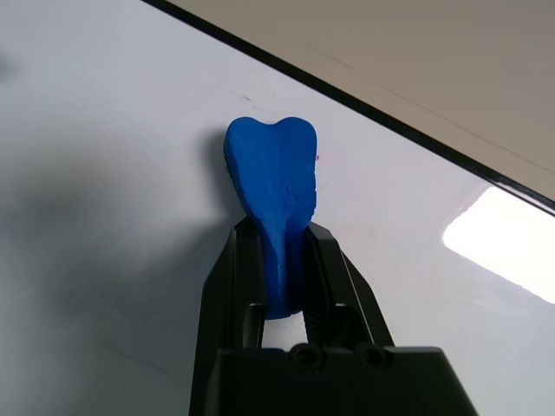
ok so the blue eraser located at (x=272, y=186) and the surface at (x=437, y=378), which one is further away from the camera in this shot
the blue eraser located at (x=272, y=186)
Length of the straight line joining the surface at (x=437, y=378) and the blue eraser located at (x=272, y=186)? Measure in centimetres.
around 7.9 centimetres
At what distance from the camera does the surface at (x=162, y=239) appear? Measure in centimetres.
around 15.9 centimetres
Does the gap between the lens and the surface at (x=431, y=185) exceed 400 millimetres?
no
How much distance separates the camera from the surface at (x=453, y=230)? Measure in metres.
around 0.164 metres
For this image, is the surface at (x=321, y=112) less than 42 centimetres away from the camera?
yes
